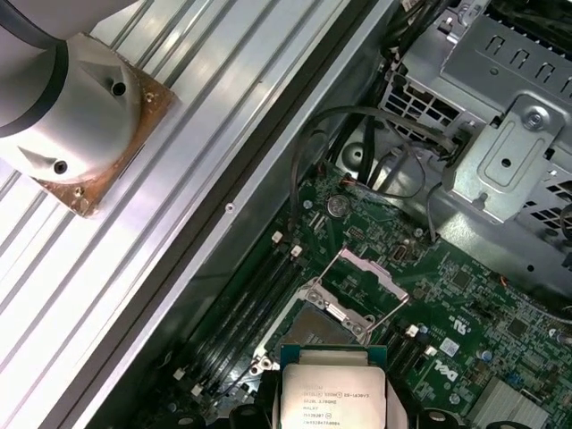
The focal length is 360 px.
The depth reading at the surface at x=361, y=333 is 30 cm.
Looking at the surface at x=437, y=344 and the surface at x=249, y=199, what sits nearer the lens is the surface at x=249, y=199.
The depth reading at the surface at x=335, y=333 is 30 cm.
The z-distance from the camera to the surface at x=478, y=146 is 24 cm.
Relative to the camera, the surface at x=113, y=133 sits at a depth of 34 cm.
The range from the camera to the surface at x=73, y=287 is 36 cm.
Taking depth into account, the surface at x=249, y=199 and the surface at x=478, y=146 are 16 cm apart.
